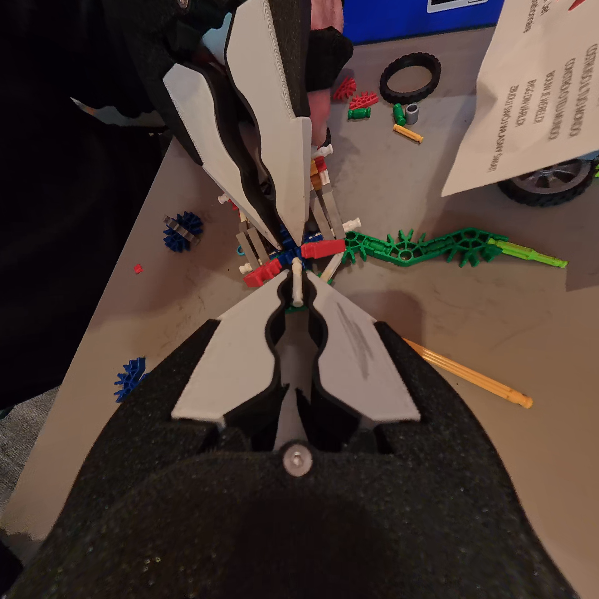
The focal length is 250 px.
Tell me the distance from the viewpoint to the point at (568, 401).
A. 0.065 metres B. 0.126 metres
B

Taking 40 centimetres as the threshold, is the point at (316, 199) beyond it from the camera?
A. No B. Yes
A

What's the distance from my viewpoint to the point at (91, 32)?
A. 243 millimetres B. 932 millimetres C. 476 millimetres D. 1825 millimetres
A

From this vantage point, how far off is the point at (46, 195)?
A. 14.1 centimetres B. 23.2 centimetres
B

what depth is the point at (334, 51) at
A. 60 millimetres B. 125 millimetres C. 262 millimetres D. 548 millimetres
B

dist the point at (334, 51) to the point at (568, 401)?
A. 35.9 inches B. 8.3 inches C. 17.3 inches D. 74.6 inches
B

